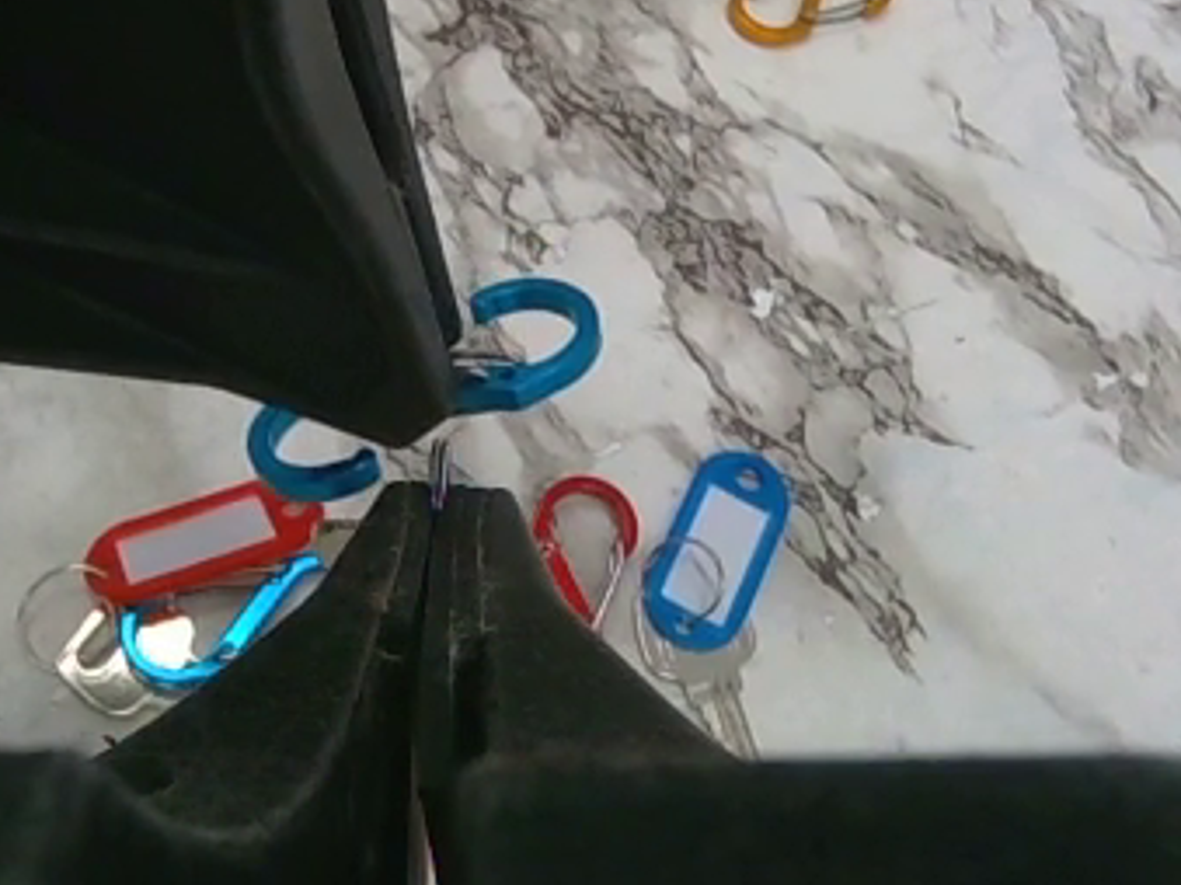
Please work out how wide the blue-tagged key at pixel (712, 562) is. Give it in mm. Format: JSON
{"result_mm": 22}
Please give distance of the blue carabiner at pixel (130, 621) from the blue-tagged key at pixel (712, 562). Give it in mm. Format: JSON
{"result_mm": 119}
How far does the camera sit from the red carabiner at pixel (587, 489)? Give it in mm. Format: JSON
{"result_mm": 293}
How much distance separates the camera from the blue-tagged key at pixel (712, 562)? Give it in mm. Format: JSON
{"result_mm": 291}
